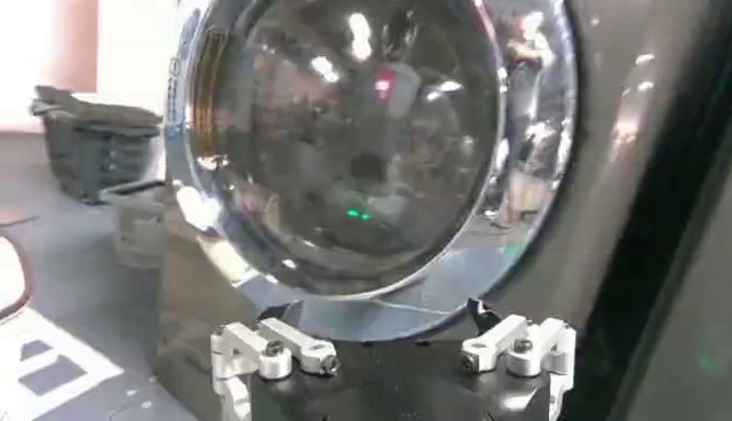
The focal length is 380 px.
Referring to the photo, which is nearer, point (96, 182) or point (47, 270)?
point (47, 270)

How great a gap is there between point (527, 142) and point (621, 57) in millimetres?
102

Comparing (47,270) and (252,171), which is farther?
(47,270)

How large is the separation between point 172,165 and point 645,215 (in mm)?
576

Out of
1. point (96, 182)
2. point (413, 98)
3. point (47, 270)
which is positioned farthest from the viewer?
point (96, 182)

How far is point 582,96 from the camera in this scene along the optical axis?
1.115ft

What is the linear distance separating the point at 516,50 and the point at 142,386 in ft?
2.666

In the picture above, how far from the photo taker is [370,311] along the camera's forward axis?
43.2cm

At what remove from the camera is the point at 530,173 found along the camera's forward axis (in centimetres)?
34.6

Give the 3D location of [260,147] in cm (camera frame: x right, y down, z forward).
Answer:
(-15.8, -10.2, 54.4)

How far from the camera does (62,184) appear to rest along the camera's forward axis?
1.644 meters

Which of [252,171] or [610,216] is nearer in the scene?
[610,216]

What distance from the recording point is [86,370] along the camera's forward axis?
27.84 inches

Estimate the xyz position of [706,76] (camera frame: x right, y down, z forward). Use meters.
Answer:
(0.282, -0.119, 0.315)

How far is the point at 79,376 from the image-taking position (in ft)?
2.259

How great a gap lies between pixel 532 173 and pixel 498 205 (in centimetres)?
4.2

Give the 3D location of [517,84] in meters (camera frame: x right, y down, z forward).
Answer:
(0.132, -0.120, 0.339)

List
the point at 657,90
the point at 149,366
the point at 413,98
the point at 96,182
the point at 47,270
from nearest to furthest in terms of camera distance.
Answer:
the point at 657,90 → the point at 413,98 → the point at 149,366 → the point at 47,270 → the point at 96,182

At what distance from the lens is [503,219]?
0.359 m

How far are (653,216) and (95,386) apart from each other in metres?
0.882

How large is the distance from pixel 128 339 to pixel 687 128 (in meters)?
1.009

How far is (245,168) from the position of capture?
0.554 m

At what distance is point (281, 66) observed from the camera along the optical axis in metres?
0.513
